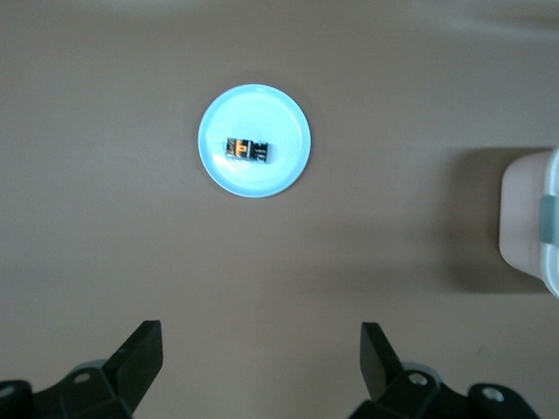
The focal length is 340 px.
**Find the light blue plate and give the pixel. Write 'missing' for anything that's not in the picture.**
263,179

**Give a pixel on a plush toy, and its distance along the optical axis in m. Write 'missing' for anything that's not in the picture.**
missing

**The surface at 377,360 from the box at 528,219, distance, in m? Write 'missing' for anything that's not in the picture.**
~0.504 metres

